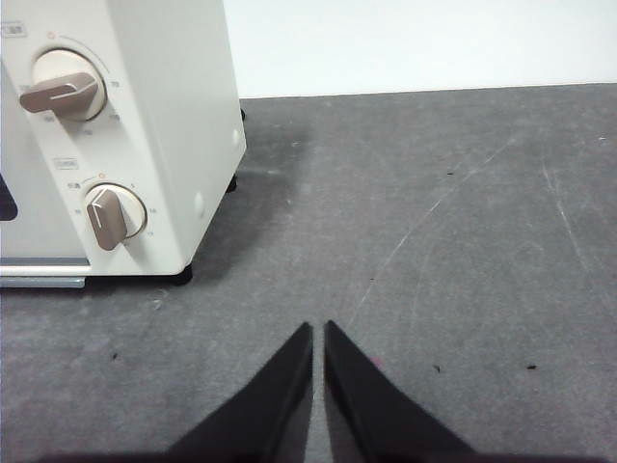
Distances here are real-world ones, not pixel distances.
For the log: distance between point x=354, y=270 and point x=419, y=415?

0.255 m

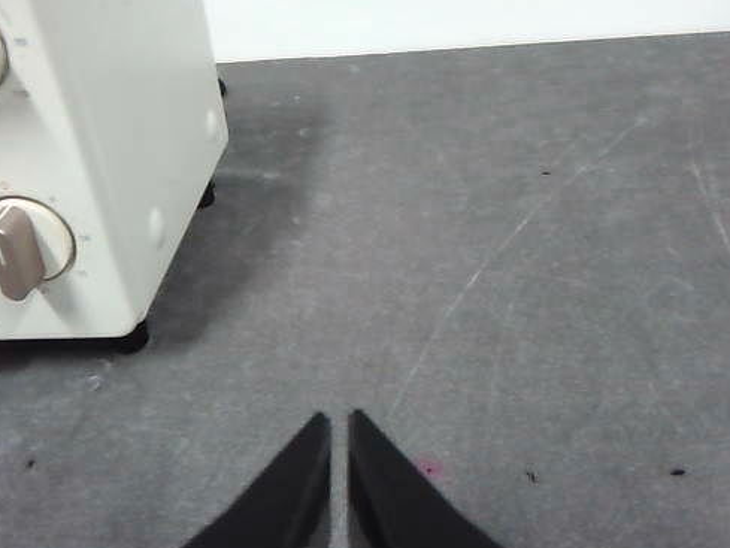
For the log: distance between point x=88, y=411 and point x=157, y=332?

0.056 m

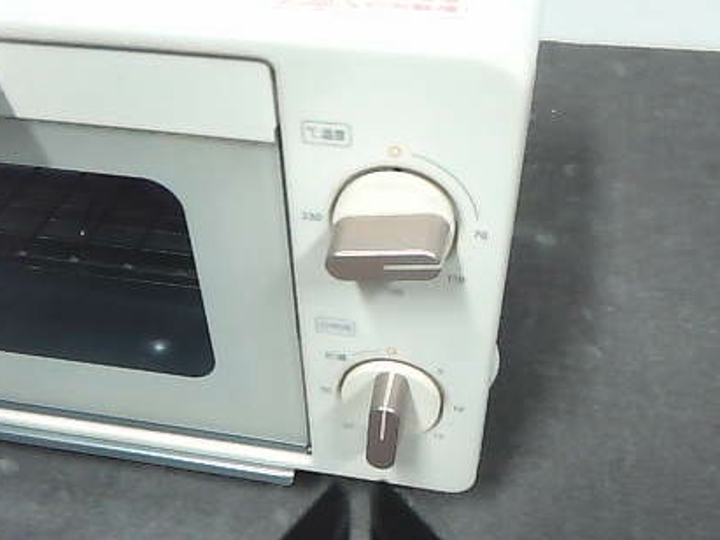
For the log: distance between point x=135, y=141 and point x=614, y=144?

0.407 m

